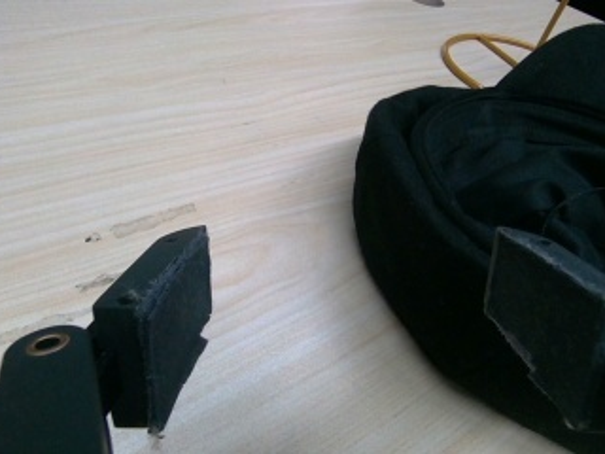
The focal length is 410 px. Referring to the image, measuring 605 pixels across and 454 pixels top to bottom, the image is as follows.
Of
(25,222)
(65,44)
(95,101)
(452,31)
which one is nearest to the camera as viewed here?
(25,222)

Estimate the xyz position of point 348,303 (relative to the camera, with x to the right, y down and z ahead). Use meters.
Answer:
(0.021, 0.034, 0.183)

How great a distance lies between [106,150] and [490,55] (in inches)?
14.83

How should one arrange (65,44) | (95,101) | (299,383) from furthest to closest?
(65,44) > (95,101) > (299,383)

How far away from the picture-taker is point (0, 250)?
17.6 cm

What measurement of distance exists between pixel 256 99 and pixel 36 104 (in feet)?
0.43

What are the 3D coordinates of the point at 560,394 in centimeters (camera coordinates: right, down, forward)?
(4.7, 3.1, 7.3)

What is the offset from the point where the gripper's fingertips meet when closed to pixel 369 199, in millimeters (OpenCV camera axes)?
(19, -21, 82)

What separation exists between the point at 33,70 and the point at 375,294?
0.26 m

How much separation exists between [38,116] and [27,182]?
2.23 inches

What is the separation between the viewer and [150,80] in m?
0.28

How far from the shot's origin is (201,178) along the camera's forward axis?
0.734ft

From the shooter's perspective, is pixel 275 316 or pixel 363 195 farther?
pixel 363 195

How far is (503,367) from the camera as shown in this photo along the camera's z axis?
142 mm

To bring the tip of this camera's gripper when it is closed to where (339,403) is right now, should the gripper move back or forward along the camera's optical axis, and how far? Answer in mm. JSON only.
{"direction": "forward", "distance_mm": 40}

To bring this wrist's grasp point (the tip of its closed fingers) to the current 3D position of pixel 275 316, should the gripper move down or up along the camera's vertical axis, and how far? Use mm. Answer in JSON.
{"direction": "down", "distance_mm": 30}

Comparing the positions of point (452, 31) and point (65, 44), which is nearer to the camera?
point (65, 44)

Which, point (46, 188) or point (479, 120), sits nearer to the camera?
point (46, 188)

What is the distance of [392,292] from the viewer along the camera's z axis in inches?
7.20

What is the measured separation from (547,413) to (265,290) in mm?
117

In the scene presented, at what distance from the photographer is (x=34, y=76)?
0.868 feet

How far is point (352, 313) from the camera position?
0.18 m

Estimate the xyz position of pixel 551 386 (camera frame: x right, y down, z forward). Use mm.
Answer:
(47, 30, 76)

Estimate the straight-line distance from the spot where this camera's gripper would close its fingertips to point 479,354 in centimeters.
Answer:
7.5

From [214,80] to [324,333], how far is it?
0.676 feet

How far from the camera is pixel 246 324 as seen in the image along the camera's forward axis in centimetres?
16.9

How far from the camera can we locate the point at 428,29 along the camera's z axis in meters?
0.43
